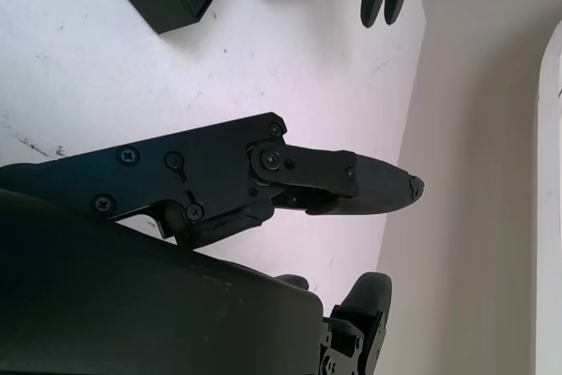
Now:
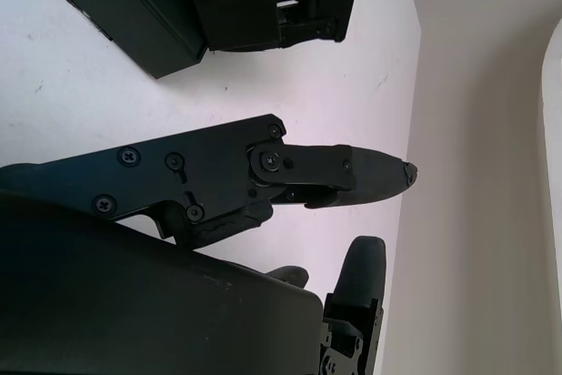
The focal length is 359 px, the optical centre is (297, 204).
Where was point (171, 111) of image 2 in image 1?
[171, 65]
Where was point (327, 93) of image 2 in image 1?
[325, 70]
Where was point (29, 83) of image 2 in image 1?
[44, 22]
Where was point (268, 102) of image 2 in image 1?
[265, 70]
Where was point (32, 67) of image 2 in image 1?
[47, 8]
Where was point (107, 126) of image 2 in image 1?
[112, 71]
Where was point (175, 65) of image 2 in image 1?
[177, 19]
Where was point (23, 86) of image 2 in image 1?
[38, 24]
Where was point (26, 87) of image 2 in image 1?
[41, 25]
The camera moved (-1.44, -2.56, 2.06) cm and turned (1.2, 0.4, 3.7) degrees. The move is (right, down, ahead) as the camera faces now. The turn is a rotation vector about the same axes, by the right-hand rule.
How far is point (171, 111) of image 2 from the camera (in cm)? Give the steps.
Same point in image 1: (171, 65)
Lens distortion: small
With the camera's turn undone = (171, 65) rotated by (-1.2, -0.4, -3.7) degrees = (161, 82)
Shift in y = 82 - 111 = -29 px
Pixels from centre = 82 - 204 = -122 px
Depth = (focal length * move down - pixels from centre * move ahead) / shift = (359 * (-2.56) - (-122) * 2.06) / (-29) = (-919.04 - (-251.32)) / (-29) = -667.72 / (-29) = 23.0 cm
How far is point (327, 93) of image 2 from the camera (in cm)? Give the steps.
Same point in image 1: (325, 70)
Lens distortion: small
With the camera's turn undone = (325, 70) rotated by (-1.2, -0.4, -3.7) degrees = (314, 77)
Shift in y = 77 - 93 = -16 px
Pixels from centre = 77 - 204 = -127 px
Depth = (focal length * move down - pixels from centre * move ahead) / shift = (359 * (-2.56) - (-127) * 2.06) / (-16) = (-919.04 - (-261.62)) / (-16) = -657.42 / (-16) = 41.1 cm
